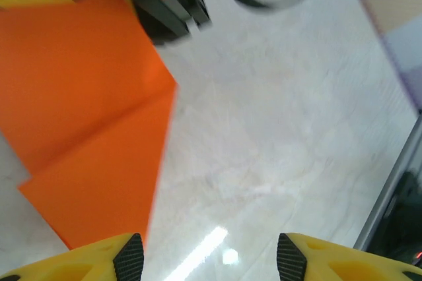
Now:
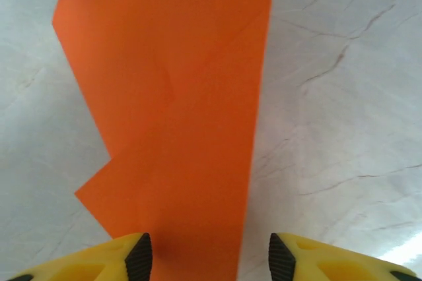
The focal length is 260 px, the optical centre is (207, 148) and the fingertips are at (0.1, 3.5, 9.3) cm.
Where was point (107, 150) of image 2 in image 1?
[21, 160]
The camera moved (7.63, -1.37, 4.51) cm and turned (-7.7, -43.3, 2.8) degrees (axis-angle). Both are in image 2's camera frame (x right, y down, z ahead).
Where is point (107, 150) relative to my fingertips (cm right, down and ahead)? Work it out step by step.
Same point in image 1: (21, 160)
Lens distortion: small
Without the rotation = (21, 160) rotated by (7.7, 43.3, -2.8) degrees = (242, 127)
Disparity in x = 242 - 107 = 135 px
Pixels from centre = 242 - 207 = 35 px
Depth = (focal length × move right - pixels from centre × move ahead) / disparity = (260 × 7.63 - 35 × 4.51) / 135 = (1983.8 - 157.85) / 135 = 1825.95 / 135 = 13.5 cm
Right of the camera = (x - centre x) × depth / focal length = (107 - 207) × 13.5 / 260 = -5.2 cm
Down from the camera = (y - centre y) × depth / focal length = (150 - 148) × 13.5 / 260 = 0.1 cm
Offset = (right, down, depth) - fingertips = (-5.2, 0.1, 13.5) - (0.1, 3.5, 9.3) = (-5.3, -3.4, 4.2) cm
If I closed now, would that point be between the fingertips? no
